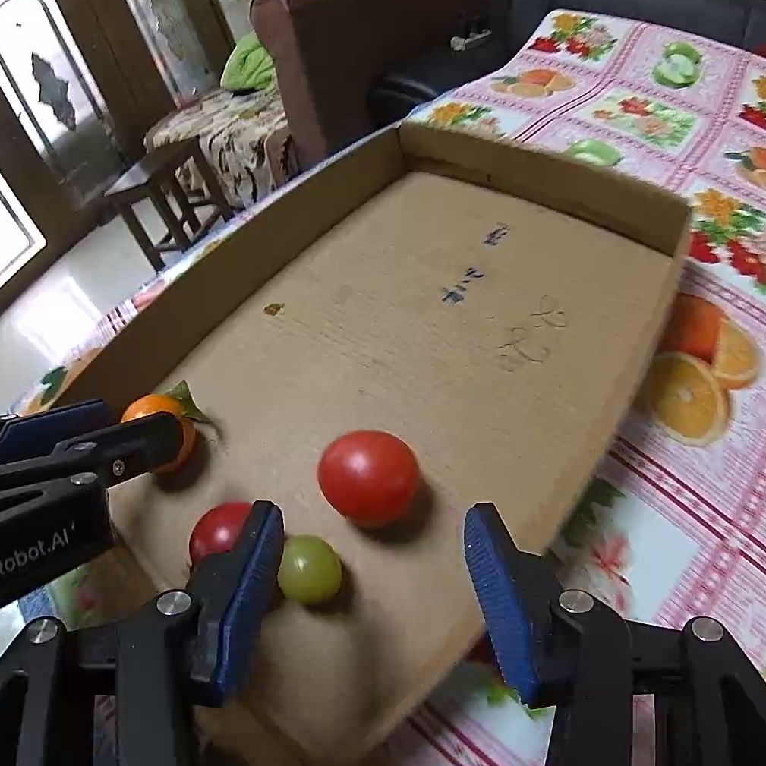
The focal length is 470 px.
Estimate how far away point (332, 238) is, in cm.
27.5
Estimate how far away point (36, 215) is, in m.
2.169
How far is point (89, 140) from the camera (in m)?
2.196
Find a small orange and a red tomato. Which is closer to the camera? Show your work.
Small orange: pixel (736, 361), depth ≈ 17.1 cm
Red tomato: pixel (368, 478), depth ≈ 14.7 cm
Comparison: 14.7 < 17.1
Answer: red tomato
